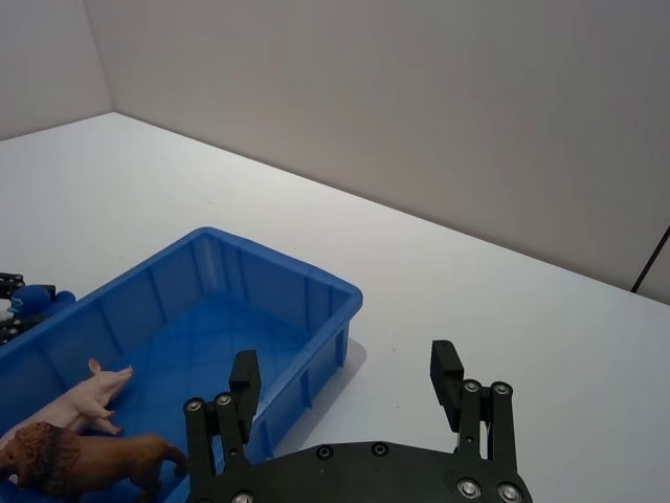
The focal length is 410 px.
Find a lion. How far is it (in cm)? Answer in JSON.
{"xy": [72, 461], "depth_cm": 22.1}
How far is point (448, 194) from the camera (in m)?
0.523
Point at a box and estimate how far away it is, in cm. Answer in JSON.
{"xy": [313, 282], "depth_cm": 33.9}
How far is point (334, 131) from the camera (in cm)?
57.6
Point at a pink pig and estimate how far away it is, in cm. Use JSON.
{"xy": [72, 398], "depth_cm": 28.1}
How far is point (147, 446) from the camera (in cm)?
23.5
